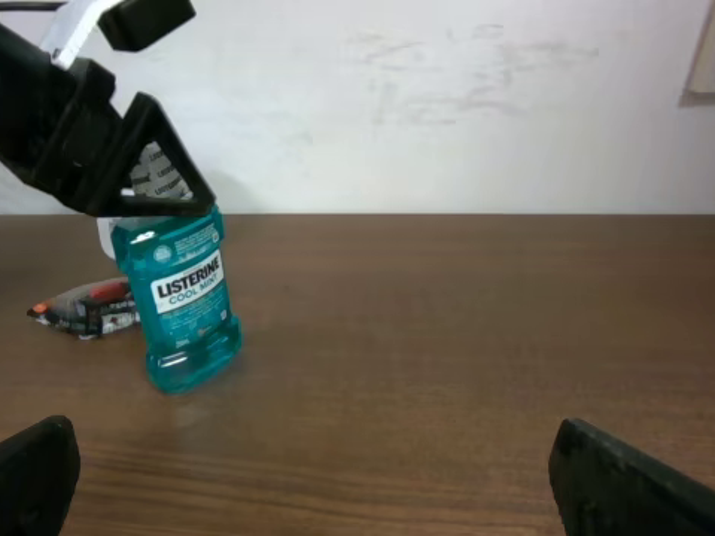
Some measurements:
Of the spot at pixel column 408, row 276 and the spot at pixel column 180, row 387, the more remote from the camera is the spot at pixel column 408, row 276.
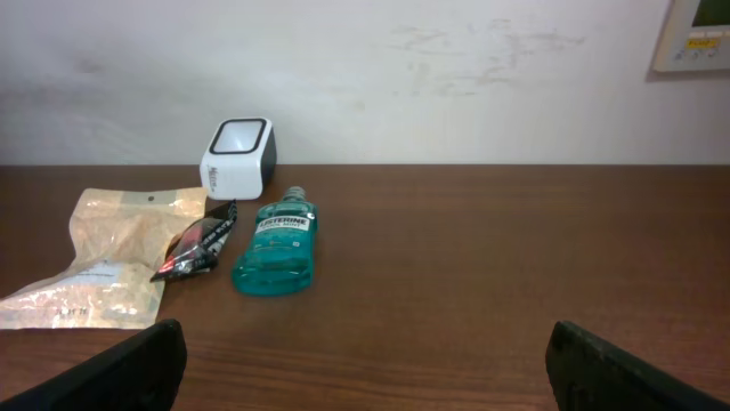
Of the spot at pixel column 682, row 156 and the spot at pixel column 66, row 285, the more remote from the camera is the spot at pixel column 682, row 156.
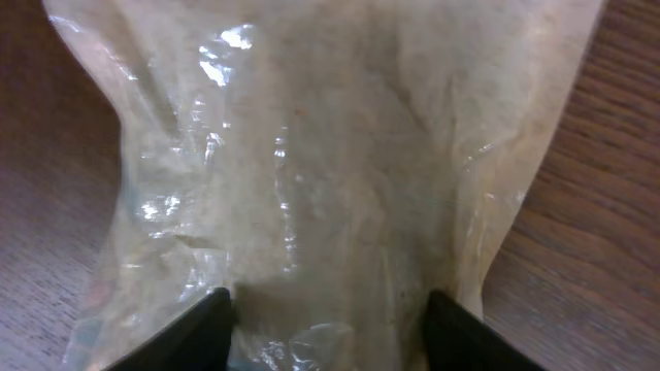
Of the spot at pixel column 85, row 90 and the spot at pixel column 200, row 266, the more remote from the camera is the spot at pixel column 85, row 90.
